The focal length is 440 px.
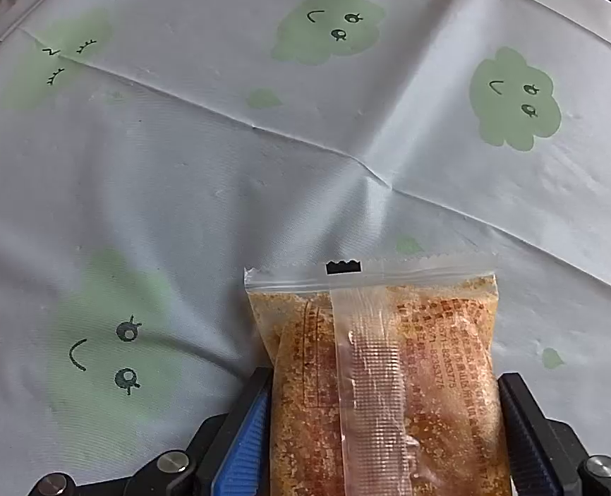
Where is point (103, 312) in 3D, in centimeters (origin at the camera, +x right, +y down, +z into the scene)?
(-6.5, 1.9, 12.6)

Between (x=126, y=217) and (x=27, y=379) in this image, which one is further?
(x=126, y=217)

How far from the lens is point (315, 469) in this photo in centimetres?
9.1

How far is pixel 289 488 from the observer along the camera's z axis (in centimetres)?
9.1

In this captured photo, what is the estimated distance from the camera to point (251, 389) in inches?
4.18

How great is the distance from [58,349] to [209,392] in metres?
0.053

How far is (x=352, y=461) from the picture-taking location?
90 millimetres

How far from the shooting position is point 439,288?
0.363 ft

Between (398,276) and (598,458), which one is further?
(398,276)

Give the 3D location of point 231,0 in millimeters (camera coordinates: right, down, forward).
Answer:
(-42, -124, 192)

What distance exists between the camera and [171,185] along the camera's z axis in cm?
14.5

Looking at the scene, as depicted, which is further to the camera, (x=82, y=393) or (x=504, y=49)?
(x=504, y=49)

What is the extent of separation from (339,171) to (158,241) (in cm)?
6.5

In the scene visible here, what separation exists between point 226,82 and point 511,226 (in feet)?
0.407

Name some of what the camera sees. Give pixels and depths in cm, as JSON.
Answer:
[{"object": "tablecloth", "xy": [327, 110], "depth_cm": 16.0}]

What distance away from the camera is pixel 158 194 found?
0.144 meters

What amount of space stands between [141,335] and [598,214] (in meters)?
0.171

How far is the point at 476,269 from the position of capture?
114mm
